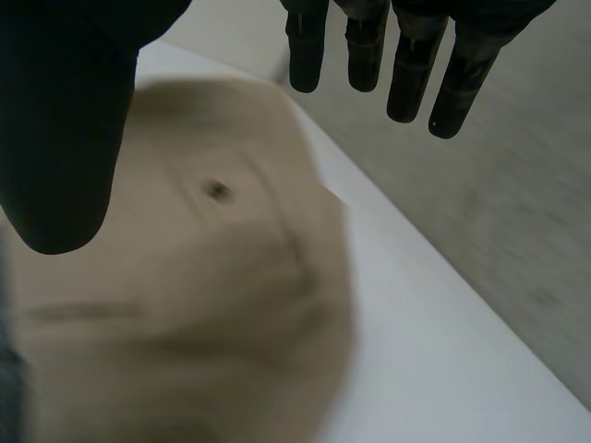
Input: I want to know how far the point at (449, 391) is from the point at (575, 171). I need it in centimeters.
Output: 37.1 cm
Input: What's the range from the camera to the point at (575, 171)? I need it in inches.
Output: 20.7 in
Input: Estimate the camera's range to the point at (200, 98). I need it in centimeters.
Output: 24.5 cm
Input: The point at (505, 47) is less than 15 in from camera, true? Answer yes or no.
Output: No
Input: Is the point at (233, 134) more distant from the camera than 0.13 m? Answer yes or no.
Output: Yes
